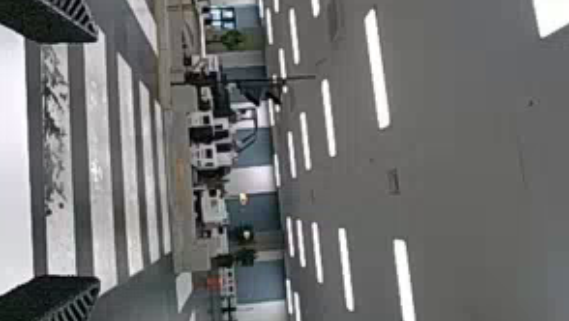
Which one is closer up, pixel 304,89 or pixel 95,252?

Pixel 95,252

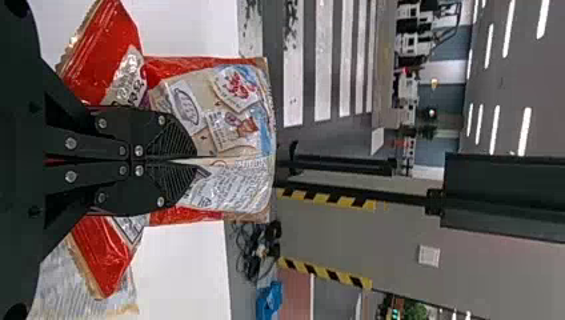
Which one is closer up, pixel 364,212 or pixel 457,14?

Pixel 364,212

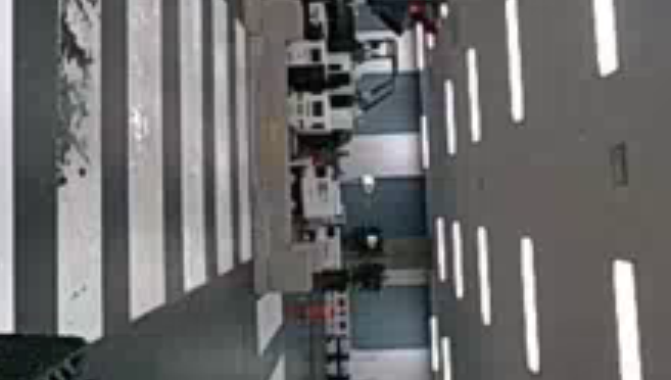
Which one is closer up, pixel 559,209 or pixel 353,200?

Pixel 559,209

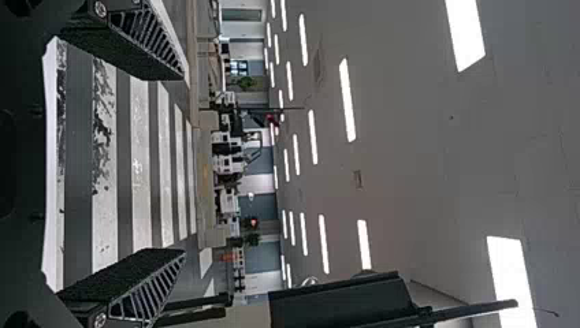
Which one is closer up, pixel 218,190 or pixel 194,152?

Pixel 194,152

